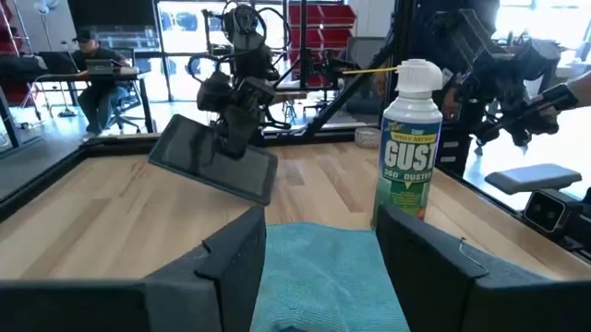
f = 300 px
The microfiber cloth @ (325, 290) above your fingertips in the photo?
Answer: No.
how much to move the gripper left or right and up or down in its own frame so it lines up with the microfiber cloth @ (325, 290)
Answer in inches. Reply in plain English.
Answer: It's 0.7 inches to the right and 6.2 inches down.
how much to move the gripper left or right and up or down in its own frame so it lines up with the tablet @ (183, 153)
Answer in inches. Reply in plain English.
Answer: The alignment correction needed for the tablet @ (183, 153) in the tool frame is 7.7 inches to the left and 3.4 inches down.
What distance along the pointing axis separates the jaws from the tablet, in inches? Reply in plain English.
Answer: The tablet: 14.3 inches.
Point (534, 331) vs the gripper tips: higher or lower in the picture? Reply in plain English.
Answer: In the picture, point (534, 331) appears lower than the gripper tips.
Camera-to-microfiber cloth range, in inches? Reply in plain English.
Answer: 11.5 inches from the camera.
